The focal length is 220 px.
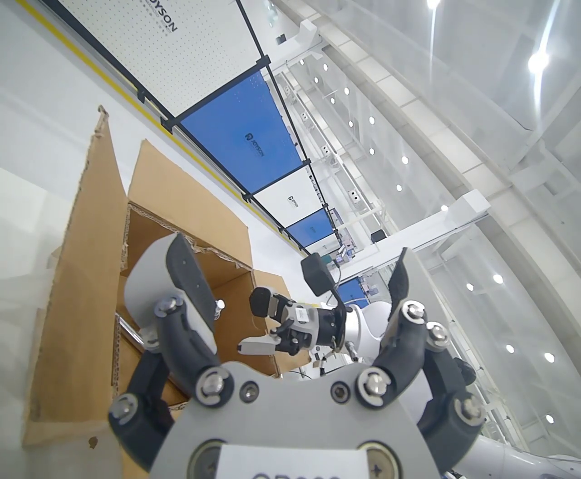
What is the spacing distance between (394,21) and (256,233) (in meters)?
8.66

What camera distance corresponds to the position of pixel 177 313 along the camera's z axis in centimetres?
7.6

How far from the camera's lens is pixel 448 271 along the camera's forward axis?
26.412 ft

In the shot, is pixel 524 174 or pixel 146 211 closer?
pixel 146 211

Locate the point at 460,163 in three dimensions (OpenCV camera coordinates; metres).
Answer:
(5.139, -2.387, 6.552)

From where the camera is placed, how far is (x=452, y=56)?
5.74 meters

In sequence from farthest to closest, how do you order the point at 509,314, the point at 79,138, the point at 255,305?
the point at 509,314, the point at 79,138, the point at 255,305

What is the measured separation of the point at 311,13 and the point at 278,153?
10.24 m

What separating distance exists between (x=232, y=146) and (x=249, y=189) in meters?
0.83

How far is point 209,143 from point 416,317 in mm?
2839

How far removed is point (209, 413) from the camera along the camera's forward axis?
5.5cm

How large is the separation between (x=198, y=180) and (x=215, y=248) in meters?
2.18

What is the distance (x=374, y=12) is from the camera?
6870 millimetres

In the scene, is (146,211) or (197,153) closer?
(146,211)

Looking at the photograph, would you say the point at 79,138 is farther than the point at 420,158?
No

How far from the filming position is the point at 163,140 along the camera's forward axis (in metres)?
1.95

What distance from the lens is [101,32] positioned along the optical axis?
54.05 inches

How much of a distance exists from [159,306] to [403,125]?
9643 mm

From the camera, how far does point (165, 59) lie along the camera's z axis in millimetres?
1665

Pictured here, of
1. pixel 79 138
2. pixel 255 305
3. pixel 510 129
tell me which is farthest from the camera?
pixel 510 129

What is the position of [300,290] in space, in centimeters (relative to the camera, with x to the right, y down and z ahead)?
(8.4, 96.7, 413.0)

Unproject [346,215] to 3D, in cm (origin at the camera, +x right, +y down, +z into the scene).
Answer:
(204.1, -97.6, 877.7)

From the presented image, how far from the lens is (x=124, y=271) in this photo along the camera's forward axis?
0.37m
